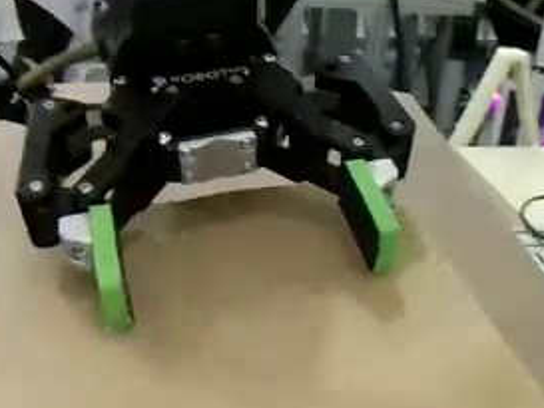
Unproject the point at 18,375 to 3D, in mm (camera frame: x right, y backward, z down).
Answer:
(-84, -222, 53)

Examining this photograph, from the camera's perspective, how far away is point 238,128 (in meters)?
0.291

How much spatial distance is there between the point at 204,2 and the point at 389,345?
14.9cm

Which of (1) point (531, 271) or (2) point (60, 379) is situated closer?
(2) point (60, 379)

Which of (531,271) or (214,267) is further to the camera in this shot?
(531,271)

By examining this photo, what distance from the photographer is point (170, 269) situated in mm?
273

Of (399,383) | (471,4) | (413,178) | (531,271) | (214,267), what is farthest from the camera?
(471,4)

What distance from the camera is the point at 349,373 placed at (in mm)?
216

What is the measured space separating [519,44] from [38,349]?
2.519 meters

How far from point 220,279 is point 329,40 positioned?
7.983 feet

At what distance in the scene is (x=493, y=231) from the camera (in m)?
0.506

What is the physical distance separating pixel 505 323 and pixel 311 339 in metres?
0.214

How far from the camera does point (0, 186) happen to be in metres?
0.537

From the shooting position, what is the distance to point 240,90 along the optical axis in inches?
11.35

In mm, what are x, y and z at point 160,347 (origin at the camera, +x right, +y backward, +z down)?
(-37, -232, 46)

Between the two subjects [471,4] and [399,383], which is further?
[471,4]

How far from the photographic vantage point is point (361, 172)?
266mm

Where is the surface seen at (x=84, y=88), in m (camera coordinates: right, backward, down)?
(-0.197, -0.739, -0.122)

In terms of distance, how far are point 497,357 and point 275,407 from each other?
7.3cm

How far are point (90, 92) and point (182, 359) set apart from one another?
547 millimetres

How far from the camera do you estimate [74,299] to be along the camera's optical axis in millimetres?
258

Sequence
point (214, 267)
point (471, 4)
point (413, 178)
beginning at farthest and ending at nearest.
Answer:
point (471, 4) > point (413, 178) > point (214, 267)

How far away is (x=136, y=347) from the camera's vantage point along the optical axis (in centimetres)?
23.3
